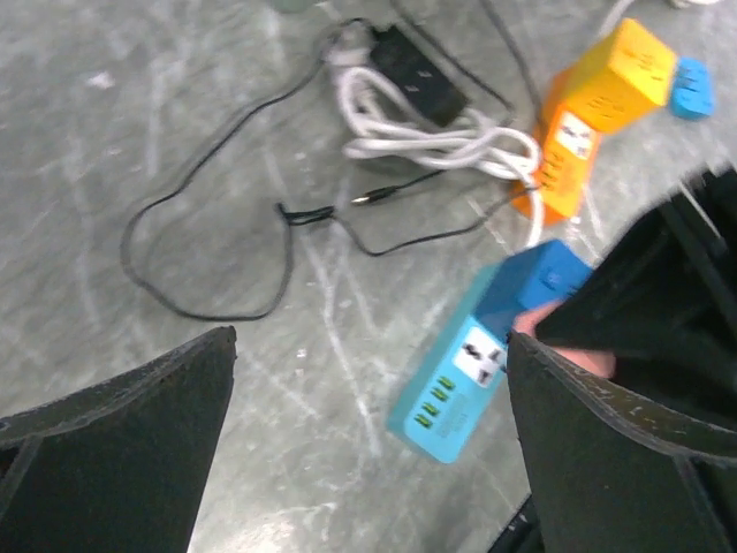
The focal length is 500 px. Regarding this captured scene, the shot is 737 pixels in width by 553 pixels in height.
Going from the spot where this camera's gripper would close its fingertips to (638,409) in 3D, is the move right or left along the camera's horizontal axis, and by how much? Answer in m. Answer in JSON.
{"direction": "right", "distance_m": 0.047}

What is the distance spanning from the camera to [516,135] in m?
0.392

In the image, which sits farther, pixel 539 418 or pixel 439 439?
pixel 439 439

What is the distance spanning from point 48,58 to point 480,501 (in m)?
0.430

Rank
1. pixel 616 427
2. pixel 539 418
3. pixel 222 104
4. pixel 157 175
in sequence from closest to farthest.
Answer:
1. pixel 616 427
2. pixel 539 418
3. pixel 157 175
4. pixel 222 104

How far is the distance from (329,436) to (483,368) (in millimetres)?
121

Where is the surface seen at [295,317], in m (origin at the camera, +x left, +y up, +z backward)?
(0.051, -0.029, -0.351)

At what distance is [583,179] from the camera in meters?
0.431

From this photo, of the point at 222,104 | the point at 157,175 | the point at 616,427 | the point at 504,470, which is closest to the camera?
the point at 616,427

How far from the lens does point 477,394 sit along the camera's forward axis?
1.175 ft

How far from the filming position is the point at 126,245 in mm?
320

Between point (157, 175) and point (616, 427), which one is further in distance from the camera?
point (157, 175)

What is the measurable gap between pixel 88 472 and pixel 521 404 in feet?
0.321

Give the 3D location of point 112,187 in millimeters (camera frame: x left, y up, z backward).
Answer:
(163, 57, -322)

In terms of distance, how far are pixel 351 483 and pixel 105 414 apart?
0.953 feet

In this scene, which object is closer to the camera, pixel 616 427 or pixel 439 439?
pixel 616 427

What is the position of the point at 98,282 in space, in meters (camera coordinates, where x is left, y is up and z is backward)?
(0.165, -0.004, -0.311)

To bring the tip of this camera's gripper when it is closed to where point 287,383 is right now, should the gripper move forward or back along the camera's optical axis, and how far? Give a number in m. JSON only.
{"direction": "forward", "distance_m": 0.192}

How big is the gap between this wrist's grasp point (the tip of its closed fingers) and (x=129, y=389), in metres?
0.070

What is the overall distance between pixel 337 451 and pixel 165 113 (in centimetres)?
25.9

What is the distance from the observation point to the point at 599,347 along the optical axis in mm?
189

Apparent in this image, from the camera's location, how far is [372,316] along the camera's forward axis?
1.220ft

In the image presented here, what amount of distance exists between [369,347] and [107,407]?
11.20 inches

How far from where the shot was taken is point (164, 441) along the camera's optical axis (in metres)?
0.105

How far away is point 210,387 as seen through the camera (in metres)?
0.130

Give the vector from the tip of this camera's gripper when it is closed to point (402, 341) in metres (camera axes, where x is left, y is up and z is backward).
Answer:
(-0.026, -0.031, -0.228)

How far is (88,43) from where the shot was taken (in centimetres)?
33.1
